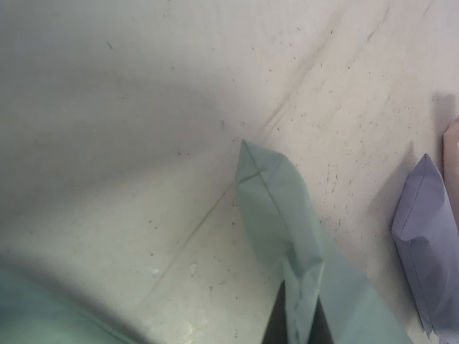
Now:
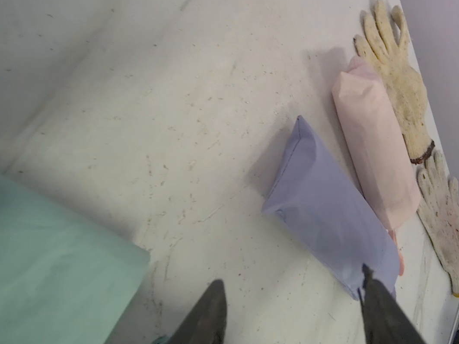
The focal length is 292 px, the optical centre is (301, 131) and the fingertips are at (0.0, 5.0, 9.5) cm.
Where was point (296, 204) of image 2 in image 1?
[428, 237]
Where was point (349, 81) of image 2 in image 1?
out of view
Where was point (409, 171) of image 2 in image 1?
out of view
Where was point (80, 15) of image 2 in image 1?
[314, 32]
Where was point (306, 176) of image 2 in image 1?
[436, 213]
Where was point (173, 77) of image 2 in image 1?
[354, 98]
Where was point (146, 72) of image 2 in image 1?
[340, 90]
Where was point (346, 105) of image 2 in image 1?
out of view
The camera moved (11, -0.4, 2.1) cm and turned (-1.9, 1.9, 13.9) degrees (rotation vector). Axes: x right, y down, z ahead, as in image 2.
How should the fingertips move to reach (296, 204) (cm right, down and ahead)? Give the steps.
Same point in image 1: (428, 237)
Lens distortion: small
Without the rotation = (428, 237) rotated by (1.9, -1.9, -13.9) degrees = (436, 193)
Disparity in x = 436 - 296 = 140 px
Pixels from centre = 436 - 301 = 135 px
Depth = (focal length * move right - pixels from centre * move ahead) / disparity = (292 * 11 - 135 * 2.1) / 140 = (3212 - 283.5) / 140 = 2928.5 / 140 = 20.9 cm
Right of the camera ≈ -0.4 cm
Down from the camera ≈ 4.9 cm
Offset = (right, down, depth) - fingertips = (-0.4, 4.9, 20.9) - (0.0, 5.0, 9.5) = (-0.4, -0.1, 11.4) cm
Between the fingers? no
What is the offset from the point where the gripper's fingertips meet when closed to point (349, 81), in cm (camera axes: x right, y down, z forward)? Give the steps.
Same point in image 1: out of view, so can't triangulate
Estimated depth ≈ 27.5 cm
Right of the camera ≈ 4.5 cm
Down from the camera ≈ -4.4 cm
Offset = (right, down, depth) - fingertips = (4.5, -4.4, 27.5) - (0.0, 5.0, 9.5) = (4.5, -9.4, 18.0) cm
Between the fingers? no
